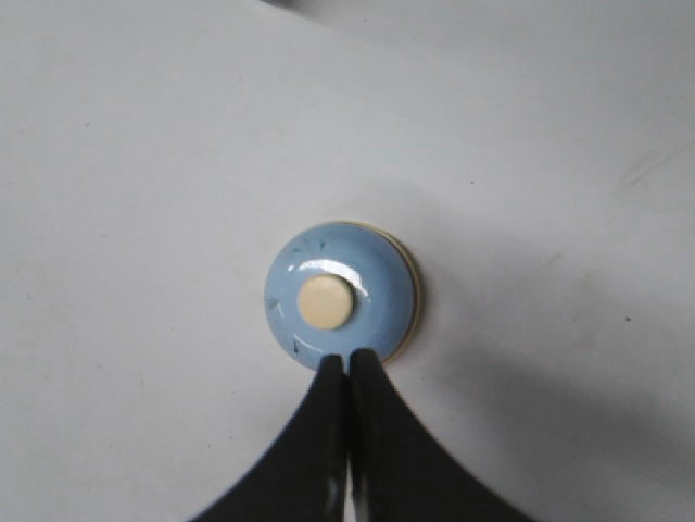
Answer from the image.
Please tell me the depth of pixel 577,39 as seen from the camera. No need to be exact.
I'd estimate 224 mm.
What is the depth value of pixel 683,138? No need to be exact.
217 mm from the camera.
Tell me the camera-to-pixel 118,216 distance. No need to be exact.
Maybe 248 mm.
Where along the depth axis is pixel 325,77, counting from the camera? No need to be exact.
About 238 mm.
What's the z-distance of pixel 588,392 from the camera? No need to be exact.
Roughly 217 mm from the viewpoint.
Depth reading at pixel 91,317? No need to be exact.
Its depth is about 247 mm.
